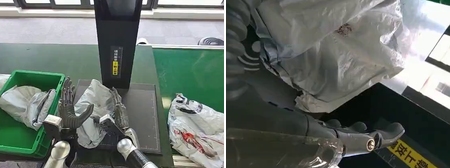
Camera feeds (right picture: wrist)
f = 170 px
The distance from the camera to pixel x=369, y=159 comes out to 21.7 cm.
The distance from the camera to pixel x=363, y=114 comes out to 24.7 cm.
The distance from the camera to pixel x=338, y=116 comes out to 26.4 cm.
The distance from the camera to pixel x=430, y=127 comes out to 20.1 cm.
The distance from the camera to pixel x=424, y=145 comes out to 19.6 cm.
The distance from the camera to pixel x=423, y=162 comes out to 18.9 cm.
Between pixel x=423, y=162 and pixel x=338, y=116, the distance is 13.0 cm.
The scene depth at pixel x=415, y=115 is 21.5 cm.
